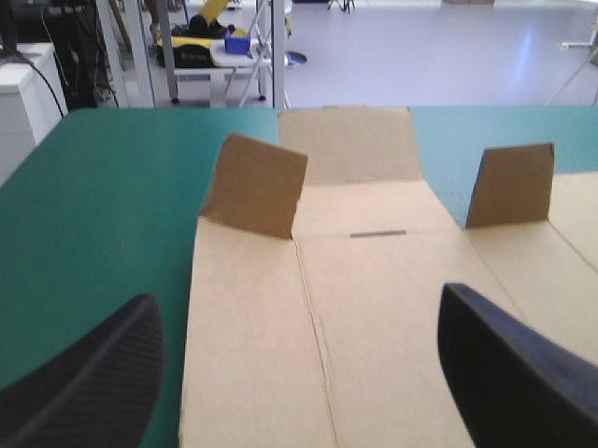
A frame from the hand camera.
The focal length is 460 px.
To bring the tool in line with the box @ x=374, y=281, nudge it right.
